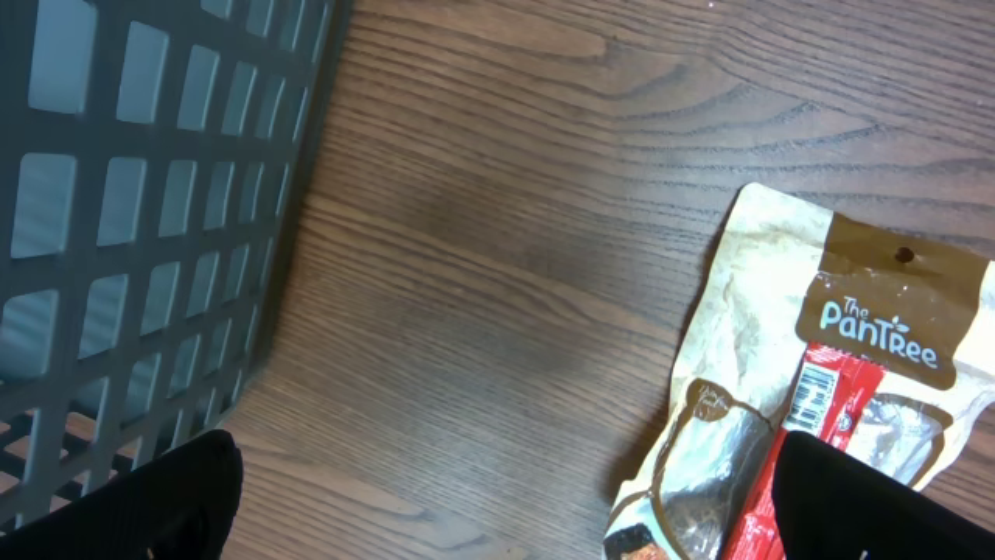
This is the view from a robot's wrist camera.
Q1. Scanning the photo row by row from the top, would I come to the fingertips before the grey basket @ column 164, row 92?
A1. No.

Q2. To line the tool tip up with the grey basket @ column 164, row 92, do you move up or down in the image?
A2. Up.

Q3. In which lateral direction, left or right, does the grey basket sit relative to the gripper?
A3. Left.

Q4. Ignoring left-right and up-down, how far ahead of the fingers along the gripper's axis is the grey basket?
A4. 7.8cm.

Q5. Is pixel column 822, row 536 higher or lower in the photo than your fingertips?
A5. Lower.

